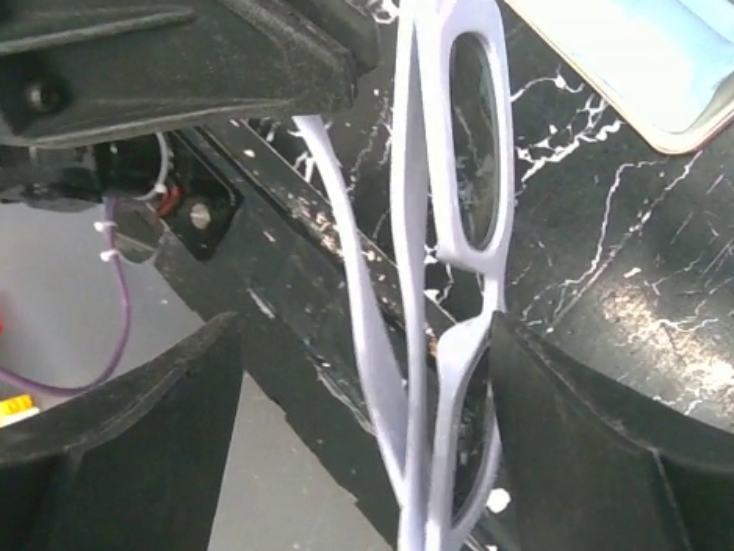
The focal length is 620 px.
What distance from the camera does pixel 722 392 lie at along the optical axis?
29.9 centimetres

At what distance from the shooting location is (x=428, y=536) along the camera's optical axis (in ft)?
0.50

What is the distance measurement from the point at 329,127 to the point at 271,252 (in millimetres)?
107

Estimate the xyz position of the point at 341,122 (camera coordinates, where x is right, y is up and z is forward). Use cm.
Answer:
(-1.7, 10.4, 41.4)

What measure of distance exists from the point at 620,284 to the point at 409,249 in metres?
0.22

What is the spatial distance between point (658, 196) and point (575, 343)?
0.294ft

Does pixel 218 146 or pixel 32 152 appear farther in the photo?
pixel 218 146

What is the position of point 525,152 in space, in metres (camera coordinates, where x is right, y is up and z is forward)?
(0.090, 0.070, 0.344)

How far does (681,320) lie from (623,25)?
0.15m

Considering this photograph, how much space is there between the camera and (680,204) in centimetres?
30.1

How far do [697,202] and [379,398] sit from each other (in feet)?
0.73

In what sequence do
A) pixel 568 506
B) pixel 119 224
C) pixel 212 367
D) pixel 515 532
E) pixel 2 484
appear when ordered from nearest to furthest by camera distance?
pixel 2 484 → pixel 568 506 → pixel 212 367 → pixel 515 532 → pixel 119 224

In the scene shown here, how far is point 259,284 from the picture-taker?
1.556ft

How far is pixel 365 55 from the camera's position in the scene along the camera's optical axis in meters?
0.13

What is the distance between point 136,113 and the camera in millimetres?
138

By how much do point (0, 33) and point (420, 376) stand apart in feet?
0.39

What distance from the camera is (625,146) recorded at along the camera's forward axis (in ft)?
1.03

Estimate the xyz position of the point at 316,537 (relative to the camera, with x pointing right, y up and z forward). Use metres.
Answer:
(-0.037, -0.193, 0.460)

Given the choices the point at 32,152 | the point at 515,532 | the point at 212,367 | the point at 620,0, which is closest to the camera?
the point at 212,367

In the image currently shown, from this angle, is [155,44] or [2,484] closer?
[2,484]

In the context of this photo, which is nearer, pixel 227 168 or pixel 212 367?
pixel 212 367

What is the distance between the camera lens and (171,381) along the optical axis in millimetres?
99

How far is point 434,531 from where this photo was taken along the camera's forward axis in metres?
0.15
